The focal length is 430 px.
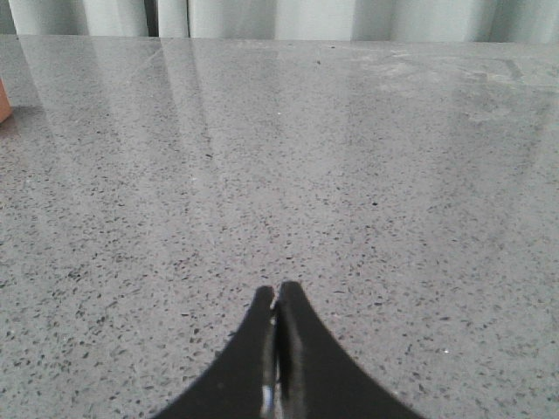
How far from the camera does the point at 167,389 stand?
15.9 cm

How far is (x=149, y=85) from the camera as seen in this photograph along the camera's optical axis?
0.451 metres

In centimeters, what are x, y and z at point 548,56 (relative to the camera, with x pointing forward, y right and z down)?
(54.0, 33.8, -17.8)

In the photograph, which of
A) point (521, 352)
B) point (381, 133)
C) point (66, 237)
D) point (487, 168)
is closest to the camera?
point (521, 352)

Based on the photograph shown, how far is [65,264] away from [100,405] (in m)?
0.086

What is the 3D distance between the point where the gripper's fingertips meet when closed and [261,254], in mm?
106

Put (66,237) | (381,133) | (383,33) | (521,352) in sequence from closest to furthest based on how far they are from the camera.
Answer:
(521,352)
(66,237)
(381,133)
(383,33)

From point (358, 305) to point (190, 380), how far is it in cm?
7.8

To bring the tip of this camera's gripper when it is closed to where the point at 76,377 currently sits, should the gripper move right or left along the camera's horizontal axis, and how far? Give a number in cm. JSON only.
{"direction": "left", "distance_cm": 7.8}

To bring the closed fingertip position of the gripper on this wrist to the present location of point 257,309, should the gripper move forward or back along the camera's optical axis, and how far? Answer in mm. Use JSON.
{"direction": "back", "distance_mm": 20}

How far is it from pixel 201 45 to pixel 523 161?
43.2 cm

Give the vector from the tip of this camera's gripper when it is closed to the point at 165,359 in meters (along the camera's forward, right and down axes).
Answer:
(0.053, -0.046, 0.031)

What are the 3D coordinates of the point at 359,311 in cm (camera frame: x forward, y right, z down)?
(19.0, 3.7, 4.9)

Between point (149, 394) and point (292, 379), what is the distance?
0.103 metres

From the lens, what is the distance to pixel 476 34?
605 millimetres

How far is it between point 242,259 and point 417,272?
87 mm

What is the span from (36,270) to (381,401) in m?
0.199

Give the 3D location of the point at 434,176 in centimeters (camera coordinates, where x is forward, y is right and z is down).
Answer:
(29.0, 10.6, -1.5)

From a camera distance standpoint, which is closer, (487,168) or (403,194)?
(403,194)

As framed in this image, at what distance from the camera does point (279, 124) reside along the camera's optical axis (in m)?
0.365

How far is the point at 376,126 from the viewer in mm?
362

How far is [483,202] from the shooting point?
0.866 feet

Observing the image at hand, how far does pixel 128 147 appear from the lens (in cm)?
32.6

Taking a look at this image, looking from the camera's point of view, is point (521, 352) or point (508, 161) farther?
point (508, 161)

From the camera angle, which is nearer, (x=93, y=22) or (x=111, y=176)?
(x=111, y=176)

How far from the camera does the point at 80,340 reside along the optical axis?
177 millimetres

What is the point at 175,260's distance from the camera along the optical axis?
0.218m
